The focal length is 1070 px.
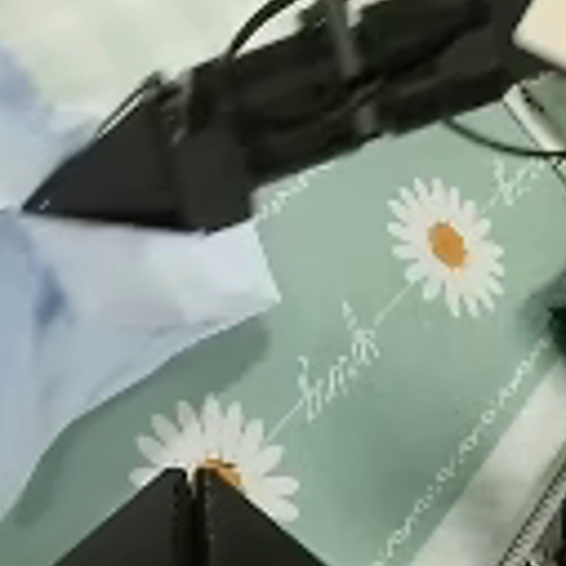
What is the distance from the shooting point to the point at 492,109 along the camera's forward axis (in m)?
0.976

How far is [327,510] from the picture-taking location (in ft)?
2.298

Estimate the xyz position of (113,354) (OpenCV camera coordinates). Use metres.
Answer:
(-0.104, 0.044, 0.651)

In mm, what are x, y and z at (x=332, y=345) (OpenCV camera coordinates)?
(34, 44, 758)

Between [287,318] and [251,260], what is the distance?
0.159 ft

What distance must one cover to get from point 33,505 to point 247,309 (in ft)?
0.660

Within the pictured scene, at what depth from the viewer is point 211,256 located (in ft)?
2.334

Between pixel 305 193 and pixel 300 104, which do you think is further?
pixel 305 193

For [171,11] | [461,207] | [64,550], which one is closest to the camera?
[64,550]

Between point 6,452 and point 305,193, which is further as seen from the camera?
point 305,193

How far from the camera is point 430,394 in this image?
31.34 inches

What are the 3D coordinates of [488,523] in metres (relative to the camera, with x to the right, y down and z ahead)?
(0.148, 0.174, 0.778)

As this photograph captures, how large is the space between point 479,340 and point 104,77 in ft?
1.160

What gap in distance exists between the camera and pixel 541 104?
101.1cm

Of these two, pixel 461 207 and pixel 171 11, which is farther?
pixel 461 207

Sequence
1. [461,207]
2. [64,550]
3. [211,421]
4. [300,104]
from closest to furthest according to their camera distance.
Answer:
[300,104]
[64,550]
[211,421]
[461,207]

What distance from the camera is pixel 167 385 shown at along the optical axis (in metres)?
0.665

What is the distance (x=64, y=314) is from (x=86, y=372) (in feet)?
0.124

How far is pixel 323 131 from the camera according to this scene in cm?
47.3

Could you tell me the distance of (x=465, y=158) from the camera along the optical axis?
0.927 meters

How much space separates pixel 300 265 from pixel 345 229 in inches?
2.31

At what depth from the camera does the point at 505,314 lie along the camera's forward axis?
88.1 cm

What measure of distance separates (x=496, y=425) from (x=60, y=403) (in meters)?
0.360
